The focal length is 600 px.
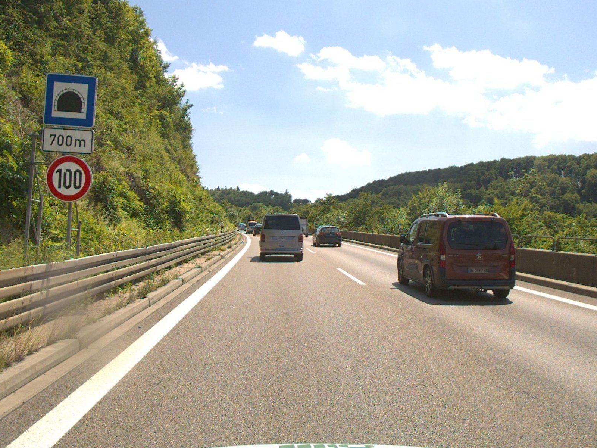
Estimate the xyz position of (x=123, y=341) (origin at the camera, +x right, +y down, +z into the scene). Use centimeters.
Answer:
(-226, 145, 777)

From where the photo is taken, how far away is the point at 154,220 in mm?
28500

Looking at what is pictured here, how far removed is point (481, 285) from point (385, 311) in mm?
2453

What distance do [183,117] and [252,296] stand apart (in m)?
66.9

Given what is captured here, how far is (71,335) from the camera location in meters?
7.32

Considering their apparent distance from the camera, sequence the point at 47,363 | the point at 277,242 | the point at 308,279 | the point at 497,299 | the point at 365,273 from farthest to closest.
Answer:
the point at 277,242 > the point at 365,273 > the point at 308,279 > the point at 497,299 > the point at 47,363

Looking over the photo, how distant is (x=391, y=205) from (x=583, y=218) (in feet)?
154

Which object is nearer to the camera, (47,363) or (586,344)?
(47,363)

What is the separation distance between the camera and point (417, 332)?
8.82 meters

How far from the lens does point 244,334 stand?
844 centimetres

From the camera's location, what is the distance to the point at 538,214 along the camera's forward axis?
1738 inches

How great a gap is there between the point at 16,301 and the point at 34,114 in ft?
56.4

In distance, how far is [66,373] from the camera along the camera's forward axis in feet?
20.1

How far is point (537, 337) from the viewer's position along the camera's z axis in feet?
28.3

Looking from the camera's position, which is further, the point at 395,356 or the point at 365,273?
the point at 365,273

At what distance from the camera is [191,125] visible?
251ft

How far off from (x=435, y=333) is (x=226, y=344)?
10.1ft

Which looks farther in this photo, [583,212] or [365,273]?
[583,212]

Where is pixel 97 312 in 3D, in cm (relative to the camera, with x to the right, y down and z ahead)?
(-305, 128, 913)

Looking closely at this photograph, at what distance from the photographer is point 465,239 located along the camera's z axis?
12243 millimetres

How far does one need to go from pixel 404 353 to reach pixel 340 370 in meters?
1.21

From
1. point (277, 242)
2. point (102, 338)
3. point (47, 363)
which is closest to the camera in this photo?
point (47, 363)

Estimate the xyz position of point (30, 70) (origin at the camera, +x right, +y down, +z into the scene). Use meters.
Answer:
(-9.00, -4.93, 20.15)
